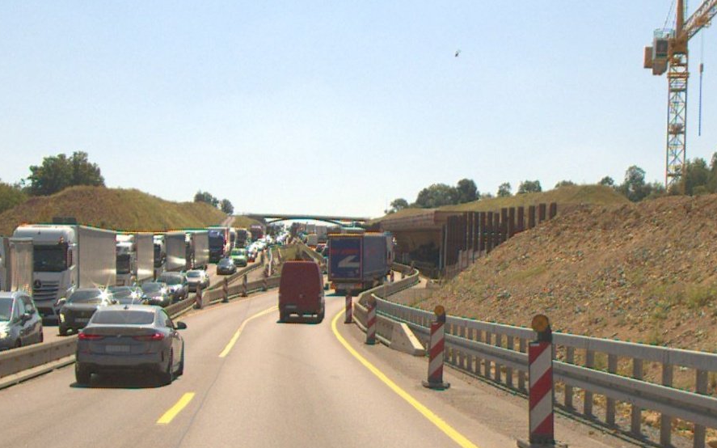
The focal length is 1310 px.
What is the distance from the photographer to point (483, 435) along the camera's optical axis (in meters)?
16.2

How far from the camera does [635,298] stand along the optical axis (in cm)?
3863

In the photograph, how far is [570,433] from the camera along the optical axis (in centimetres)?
1695

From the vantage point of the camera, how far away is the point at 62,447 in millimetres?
14088

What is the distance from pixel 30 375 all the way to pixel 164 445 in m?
11.2

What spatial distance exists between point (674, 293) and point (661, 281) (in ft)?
13.3

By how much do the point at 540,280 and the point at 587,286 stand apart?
24.7 feet

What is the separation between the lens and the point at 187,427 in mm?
16574

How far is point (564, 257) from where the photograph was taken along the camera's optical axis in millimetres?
54012

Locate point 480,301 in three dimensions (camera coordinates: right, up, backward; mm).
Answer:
(5196, -3136, -55557)

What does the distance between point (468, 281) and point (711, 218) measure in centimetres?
2558

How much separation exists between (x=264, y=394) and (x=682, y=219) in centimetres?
2652

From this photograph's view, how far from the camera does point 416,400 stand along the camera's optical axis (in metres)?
21.4

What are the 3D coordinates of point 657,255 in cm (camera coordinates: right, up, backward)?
(980, -99, -4313)

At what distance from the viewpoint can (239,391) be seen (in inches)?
890

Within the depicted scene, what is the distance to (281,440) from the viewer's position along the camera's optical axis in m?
15.2

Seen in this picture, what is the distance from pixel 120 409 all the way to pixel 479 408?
5483 mm

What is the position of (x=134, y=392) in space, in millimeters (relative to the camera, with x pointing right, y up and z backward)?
(-3839, -2754, -22177)
